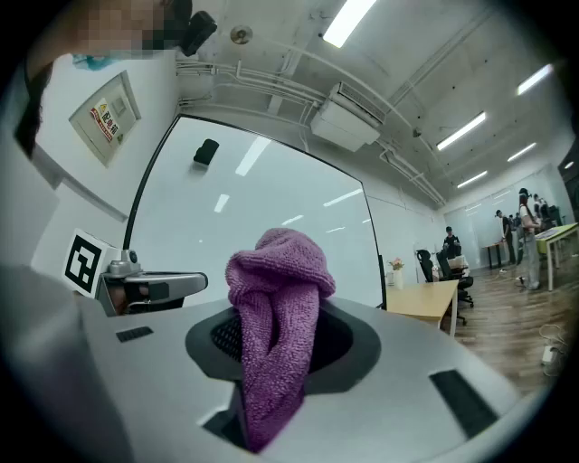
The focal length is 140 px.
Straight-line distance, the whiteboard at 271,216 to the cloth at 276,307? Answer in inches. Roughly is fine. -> 17 inches
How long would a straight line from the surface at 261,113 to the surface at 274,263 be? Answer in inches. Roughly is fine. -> 86 inches
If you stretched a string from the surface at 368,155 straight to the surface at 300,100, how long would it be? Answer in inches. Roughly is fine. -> 75 inches
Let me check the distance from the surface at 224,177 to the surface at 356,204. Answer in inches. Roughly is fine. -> 30 inches
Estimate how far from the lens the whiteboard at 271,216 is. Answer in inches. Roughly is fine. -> 19 inches
